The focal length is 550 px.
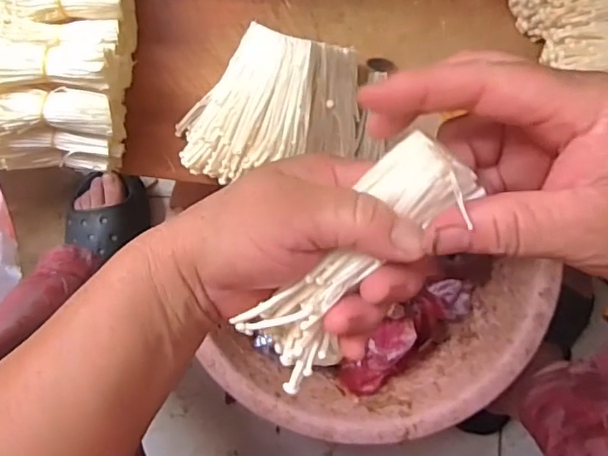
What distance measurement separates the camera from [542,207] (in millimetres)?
224

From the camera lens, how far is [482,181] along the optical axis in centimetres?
26.9

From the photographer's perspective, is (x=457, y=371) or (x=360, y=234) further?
(x=457, y=371)

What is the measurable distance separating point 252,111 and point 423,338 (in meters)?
0.397

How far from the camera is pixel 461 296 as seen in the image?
698 millimetres

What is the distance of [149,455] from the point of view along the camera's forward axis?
2.483 feet

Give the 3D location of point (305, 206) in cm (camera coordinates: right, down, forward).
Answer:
(-0.2, -0.9, 23.0)

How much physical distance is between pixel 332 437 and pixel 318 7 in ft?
1.391

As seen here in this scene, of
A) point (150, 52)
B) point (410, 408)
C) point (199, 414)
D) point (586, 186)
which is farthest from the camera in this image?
point (199, 414)

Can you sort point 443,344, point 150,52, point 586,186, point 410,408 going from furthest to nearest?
point 443,344 → point 410,408 → point 150,52 → point 586,186

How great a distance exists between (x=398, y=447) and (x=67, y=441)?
2.143ft

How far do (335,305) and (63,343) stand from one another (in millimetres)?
124

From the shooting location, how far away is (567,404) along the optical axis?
1.663 feet

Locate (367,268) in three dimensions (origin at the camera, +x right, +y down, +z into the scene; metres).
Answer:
(0.025, 0.017, 0.254)

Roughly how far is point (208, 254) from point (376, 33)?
0.298 metres

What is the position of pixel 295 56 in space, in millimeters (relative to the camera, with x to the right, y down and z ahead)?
(-8, -121, 384)

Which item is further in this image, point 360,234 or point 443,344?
point 443,344

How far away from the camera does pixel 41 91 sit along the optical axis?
38.9cm

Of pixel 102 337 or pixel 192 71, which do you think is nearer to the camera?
pixel 102 337

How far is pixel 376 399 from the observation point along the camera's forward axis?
2.132 ft

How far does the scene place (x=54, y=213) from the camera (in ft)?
2.323

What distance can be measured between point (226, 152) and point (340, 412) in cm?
33.4

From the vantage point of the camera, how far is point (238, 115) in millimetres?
406
